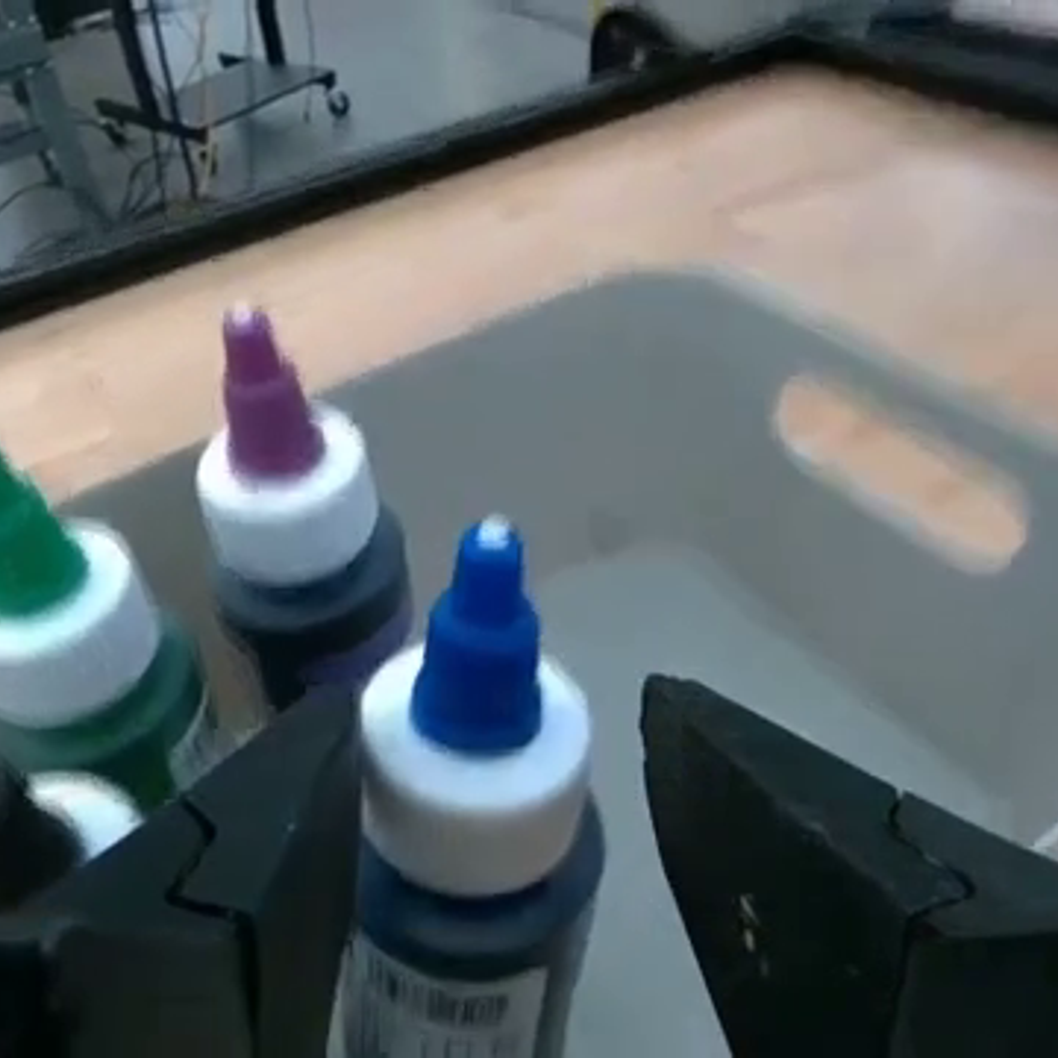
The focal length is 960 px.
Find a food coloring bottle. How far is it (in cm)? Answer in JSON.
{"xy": [312, 589], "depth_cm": 15.2}
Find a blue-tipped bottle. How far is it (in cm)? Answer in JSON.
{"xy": [480, 853], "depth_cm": 9.4}
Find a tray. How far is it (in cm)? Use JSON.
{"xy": [997, 671], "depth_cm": 18.0}
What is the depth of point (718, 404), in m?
0.22
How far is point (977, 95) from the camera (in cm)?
45.0
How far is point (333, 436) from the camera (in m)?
0.15
